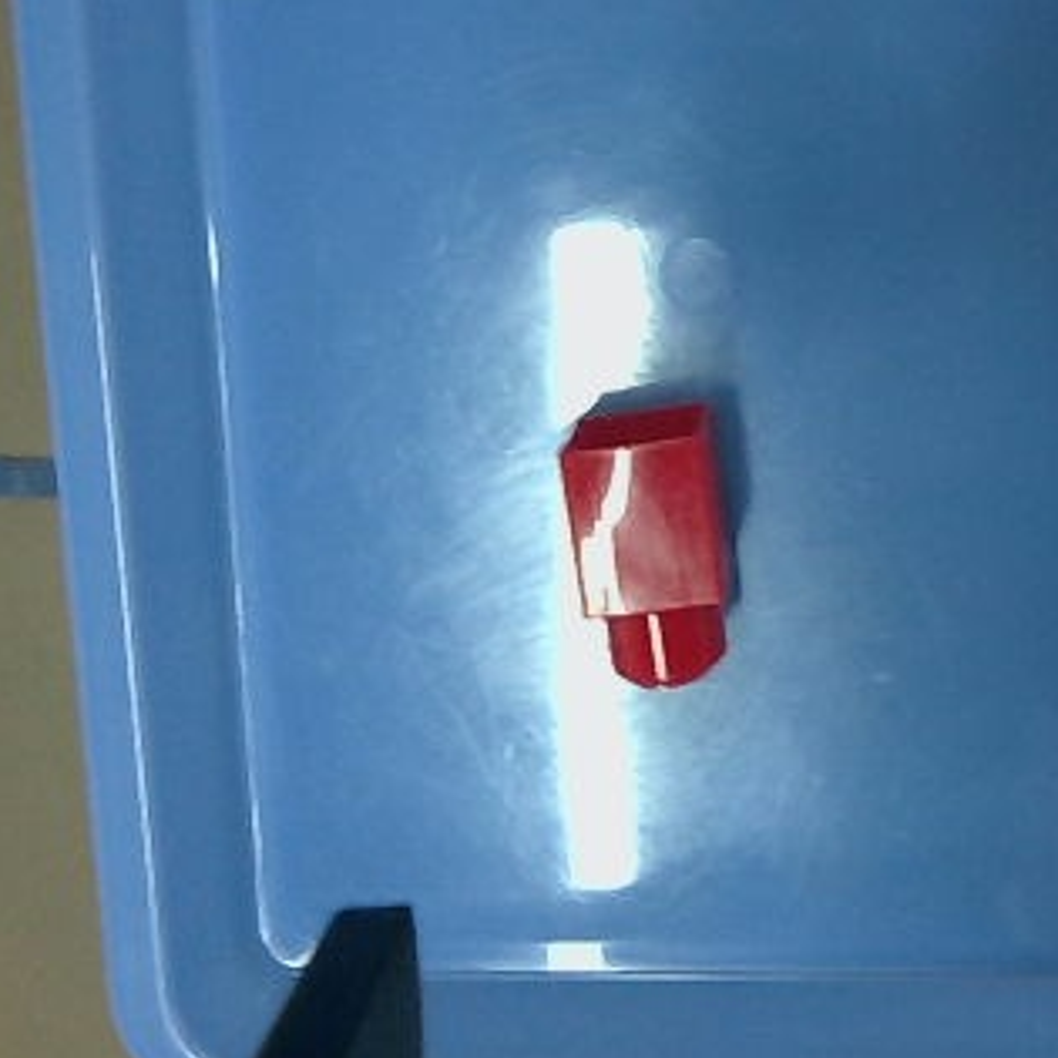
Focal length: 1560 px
how big is the red block lengthwise
(in mm)
65 mm
Estimate the distance that separates the blue tray at (280, 68) and the red block at (649, 539). (in mm)
127 mm
To pick up the red block, how wide is it across? (in mm)
33 mm
